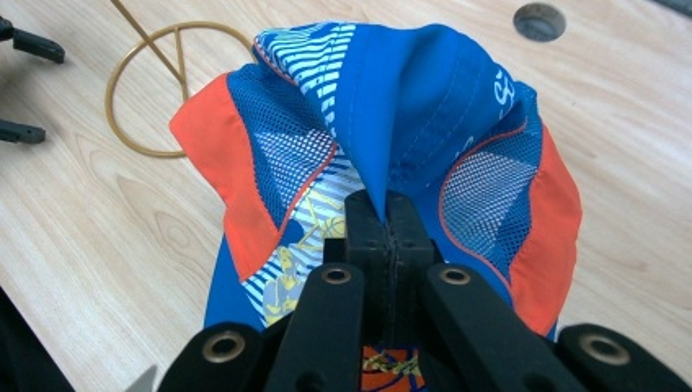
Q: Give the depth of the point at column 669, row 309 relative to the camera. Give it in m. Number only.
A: 0.256
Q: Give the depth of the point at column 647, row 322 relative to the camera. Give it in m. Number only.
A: 0.255
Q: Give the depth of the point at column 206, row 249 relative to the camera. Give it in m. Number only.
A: 0.296
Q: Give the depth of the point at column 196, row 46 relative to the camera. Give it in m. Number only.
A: 0.371
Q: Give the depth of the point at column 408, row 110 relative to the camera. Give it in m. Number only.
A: 0.118
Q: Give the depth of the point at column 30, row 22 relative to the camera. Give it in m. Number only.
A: 0.402
